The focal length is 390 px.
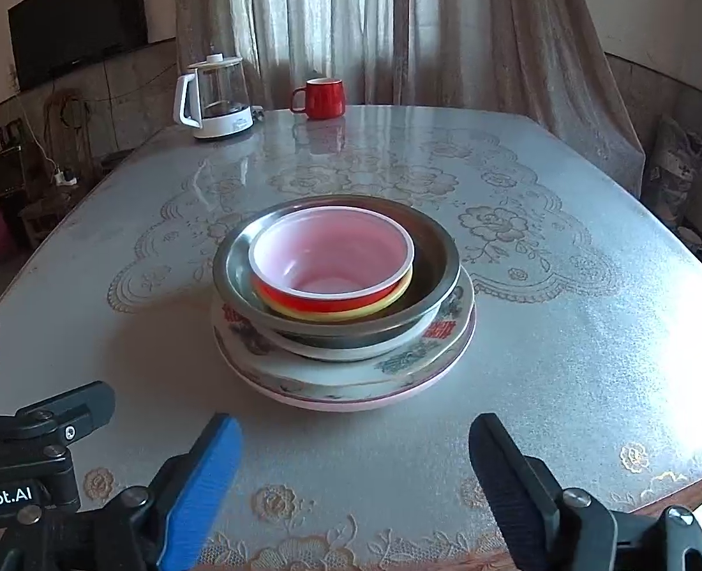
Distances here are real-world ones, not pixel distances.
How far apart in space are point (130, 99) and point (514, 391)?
7.756 feet

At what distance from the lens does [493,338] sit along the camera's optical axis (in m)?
0.305

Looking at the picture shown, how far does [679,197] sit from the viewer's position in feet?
6.052

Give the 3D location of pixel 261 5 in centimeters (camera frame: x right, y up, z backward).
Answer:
(-43.3, 137.8, -153.0)

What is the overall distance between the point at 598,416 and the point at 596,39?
2051 millimetres

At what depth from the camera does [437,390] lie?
0.267m

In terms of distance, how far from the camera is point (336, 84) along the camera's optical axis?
77.7 cm

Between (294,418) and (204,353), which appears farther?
(204,353)

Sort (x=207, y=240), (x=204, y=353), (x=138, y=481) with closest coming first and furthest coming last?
(x=138, y=481) → (x=204, y=353) → (x=207, y=240)

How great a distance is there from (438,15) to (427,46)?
182mm

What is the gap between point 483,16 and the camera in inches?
58.96

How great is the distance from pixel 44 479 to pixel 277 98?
2.054 metres

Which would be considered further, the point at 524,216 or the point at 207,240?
the point at 524,216

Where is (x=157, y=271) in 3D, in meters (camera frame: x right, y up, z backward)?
(-0.208, 0.018, -0.387)

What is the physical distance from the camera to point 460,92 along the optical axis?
5.656ft

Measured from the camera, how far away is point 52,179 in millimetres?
1823

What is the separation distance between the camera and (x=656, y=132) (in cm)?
196.2

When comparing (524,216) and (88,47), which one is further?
(88,47)

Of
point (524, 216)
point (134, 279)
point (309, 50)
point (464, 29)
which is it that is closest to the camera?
point (134, 279)

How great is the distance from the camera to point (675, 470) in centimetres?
19.1

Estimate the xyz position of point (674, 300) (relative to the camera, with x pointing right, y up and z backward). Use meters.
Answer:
(0.371, -0.010, -0.338)

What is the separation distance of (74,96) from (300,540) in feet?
8.371

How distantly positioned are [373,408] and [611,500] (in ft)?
0.590
